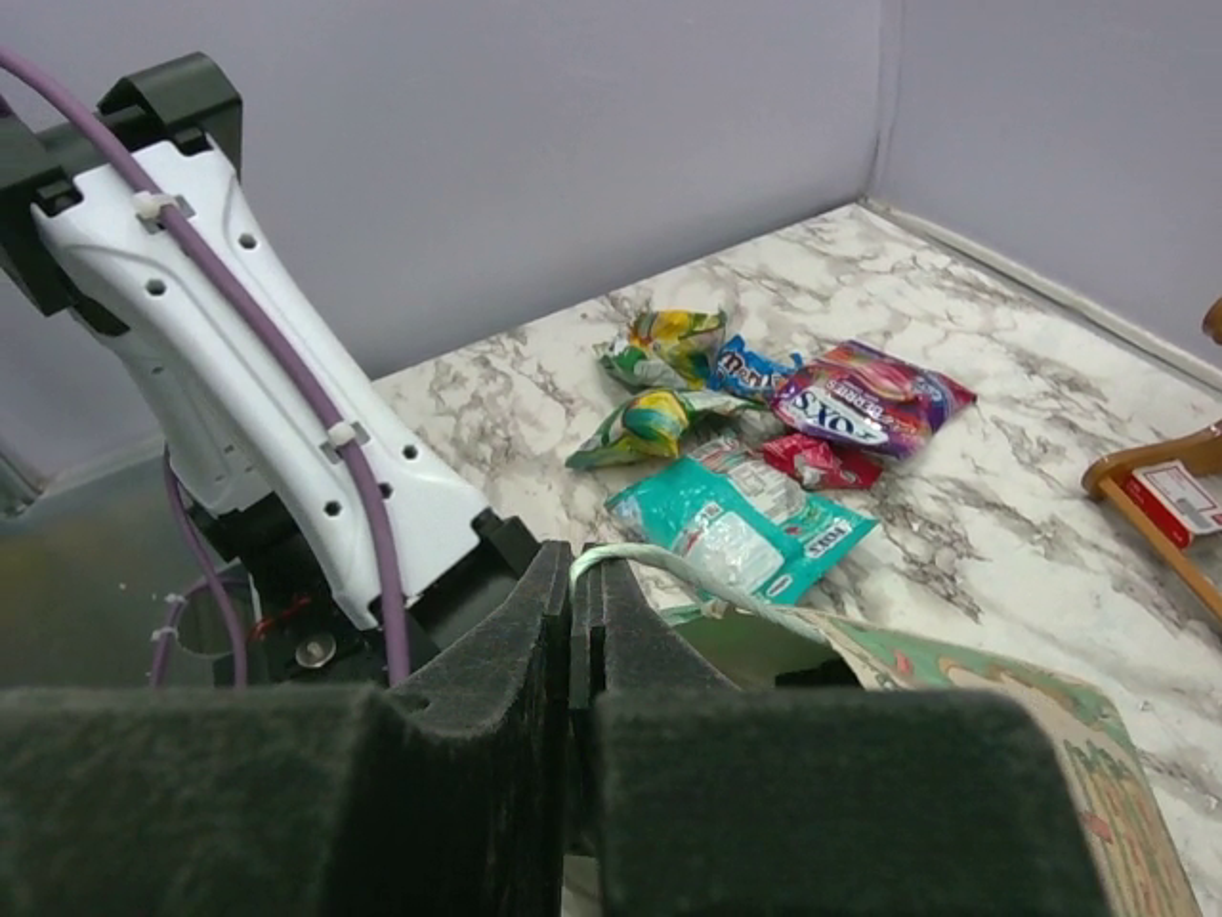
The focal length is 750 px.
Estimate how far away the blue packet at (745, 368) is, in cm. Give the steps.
True size: about 6.7 cm
Edges: (716, 359), (783, 380)
Apparent size = sqrt((783 - 716)^2 + (380 - 359)^2) = 70 px
Depth = focal length * true size / apparent size = 750 * 6.7 / 70 = 71.8 cm
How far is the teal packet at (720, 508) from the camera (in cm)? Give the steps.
True size: about 14.7 cm
Edges: (659, 473), (826, 570)
Apparent size = sqrt((826 - 659)^2 + (570 - 473)^2) = 193 px
Depth = focal length * true size / apparent size = 750 * 14.7 / 193 = 57.1 cm
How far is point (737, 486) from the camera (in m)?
0.577
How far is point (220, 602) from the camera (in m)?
0.600
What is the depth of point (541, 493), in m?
0.658
